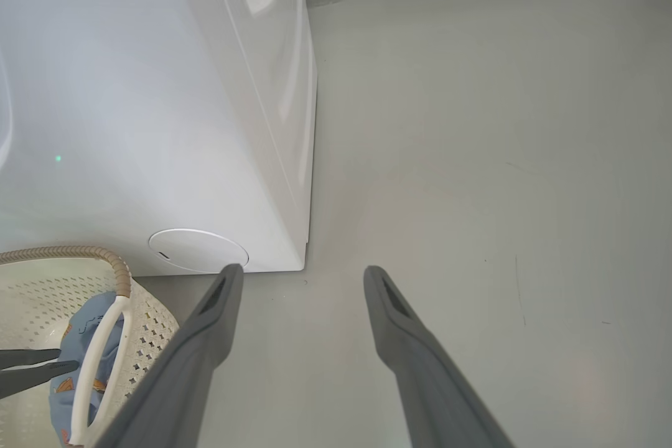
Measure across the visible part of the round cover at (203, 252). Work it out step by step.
Physical size ≈ 10.2 cm
Endpoints: (149, 247), (248, 257)
Size in the image = sqrt((248 - 149)^2 + (257 - 247)^2) = 100 px
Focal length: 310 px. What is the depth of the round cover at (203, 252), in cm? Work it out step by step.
Depth = focal length * physical size / size in the image = 310 * 10.2 / 100 = 31.6 cm
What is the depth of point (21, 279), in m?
0.344
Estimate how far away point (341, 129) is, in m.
0.464
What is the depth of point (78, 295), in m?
0.372
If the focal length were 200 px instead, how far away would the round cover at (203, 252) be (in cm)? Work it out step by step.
Depth = focal length * physical size / size in the image = 200 * 10.2 / 100 = 20.4 cm
